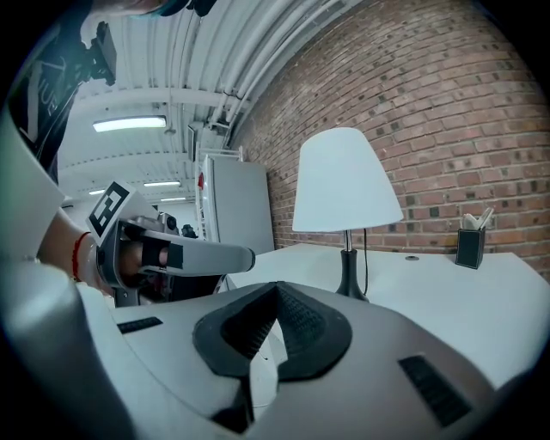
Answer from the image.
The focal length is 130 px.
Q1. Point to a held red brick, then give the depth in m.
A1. This photo doesn't show any held red brick.

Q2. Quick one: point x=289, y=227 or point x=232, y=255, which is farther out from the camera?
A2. Point x=289, y=227.

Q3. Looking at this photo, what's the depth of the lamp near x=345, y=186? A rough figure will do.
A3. 0.17 m.

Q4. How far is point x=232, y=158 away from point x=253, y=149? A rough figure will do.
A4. 0.38 m.

